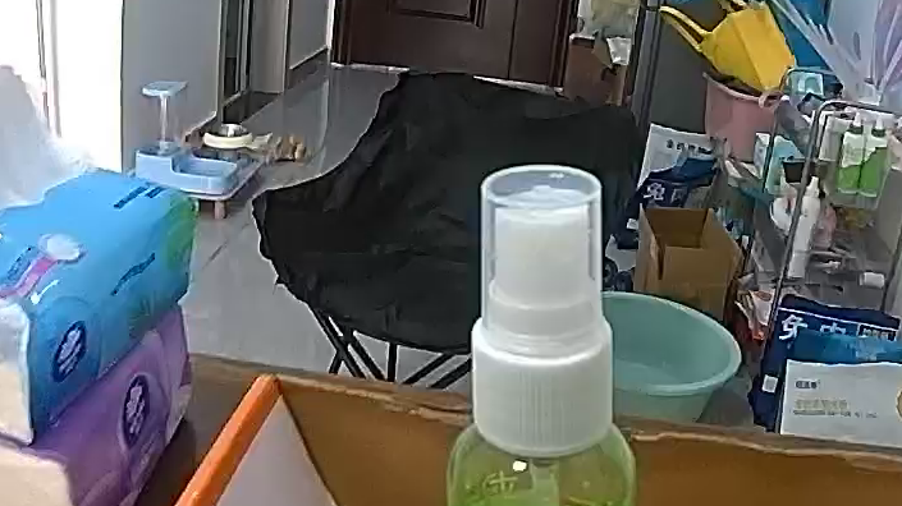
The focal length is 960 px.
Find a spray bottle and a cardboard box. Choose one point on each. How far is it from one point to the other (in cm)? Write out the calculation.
Spray bottle: pixel (538, 469), depth ≈ 13.7 cm
Cardboard box: pixel (687, 262), depth ≈ 221.0 cm
Gap in the image plane ≈ 35.5 cm
Depth gap = 221.0 − 13.7 = 207.3 cm
Straight-line distance = √(gap in the image plane² + depth gap²) = √(35.5² + 207.3²) = 210.3 cm
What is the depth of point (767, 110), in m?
2.357
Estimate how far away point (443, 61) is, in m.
4.668
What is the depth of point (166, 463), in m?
0.410
